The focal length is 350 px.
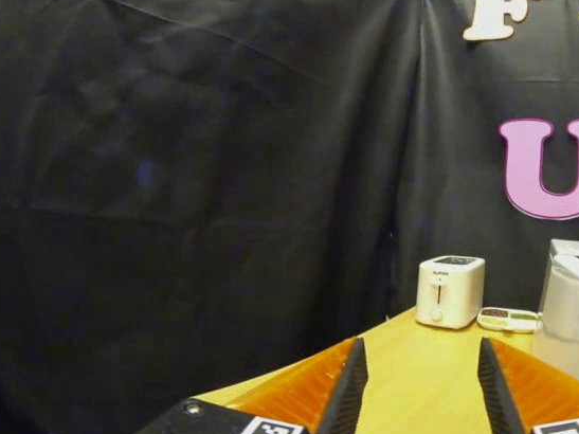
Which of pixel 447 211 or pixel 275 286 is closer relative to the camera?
pixel 275 286

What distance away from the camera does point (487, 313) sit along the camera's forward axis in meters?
0.680

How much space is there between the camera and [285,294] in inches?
26.95

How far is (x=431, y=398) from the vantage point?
0.370 meters

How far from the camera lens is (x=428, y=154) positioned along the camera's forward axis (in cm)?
90.5

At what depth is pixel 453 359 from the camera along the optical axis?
1.587 ft

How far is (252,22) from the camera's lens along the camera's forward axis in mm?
566

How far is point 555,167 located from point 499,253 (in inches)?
11.98

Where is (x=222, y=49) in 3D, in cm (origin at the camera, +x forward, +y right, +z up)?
(54.3, -14.8, 32.8)

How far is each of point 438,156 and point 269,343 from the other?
28.80 inches

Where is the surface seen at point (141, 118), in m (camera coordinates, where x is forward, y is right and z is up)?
(0.481, -0.248, 0.160)

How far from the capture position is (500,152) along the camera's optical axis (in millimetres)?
757

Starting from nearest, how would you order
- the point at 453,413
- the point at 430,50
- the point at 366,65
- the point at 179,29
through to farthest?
the point at 453,413, the point at 179,29, the point at 366,65, the point at 430,50

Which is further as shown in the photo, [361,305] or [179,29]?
[361,305]

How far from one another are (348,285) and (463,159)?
0.509m

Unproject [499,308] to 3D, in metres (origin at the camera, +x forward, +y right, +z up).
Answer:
(0.716, 0.511, -0.284)

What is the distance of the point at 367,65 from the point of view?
2.610ft

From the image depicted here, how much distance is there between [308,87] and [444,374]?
0.675 meters

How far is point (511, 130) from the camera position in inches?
28.59

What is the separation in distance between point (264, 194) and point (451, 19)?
3.107ft

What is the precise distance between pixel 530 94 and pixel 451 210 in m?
0.442

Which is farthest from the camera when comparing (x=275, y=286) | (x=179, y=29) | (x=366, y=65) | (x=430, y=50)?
(x=430, y=50)

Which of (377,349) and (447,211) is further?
(447,211)
